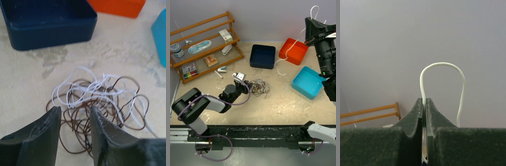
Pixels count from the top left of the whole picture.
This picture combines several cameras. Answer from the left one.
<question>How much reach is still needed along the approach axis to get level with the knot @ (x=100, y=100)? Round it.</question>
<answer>0.08m</answer>
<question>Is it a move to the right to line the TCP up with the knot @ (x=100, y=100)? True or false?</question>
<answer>true</answer>
